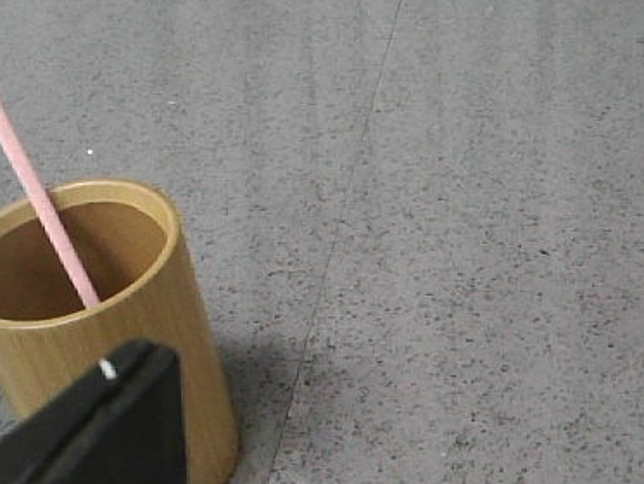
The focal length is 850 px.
[request] Suppose the picture were reflected as in a mirror. Where would the yellow-brown bamboo cylinder seen at (x=92, y=327) sit relative to the gripper, right or left? Answer in JSON.
[reply] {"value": "right"}
[request] If an object at the centre and the yellow-brown bamboo cylinder seen at (x=92, y=327) were listed from right to left, would the yellow-brown bamboo cylinder seen at (x=92, y=327) be listed before or after the centre object? Answer in JSON.
[reply] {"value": "after"}
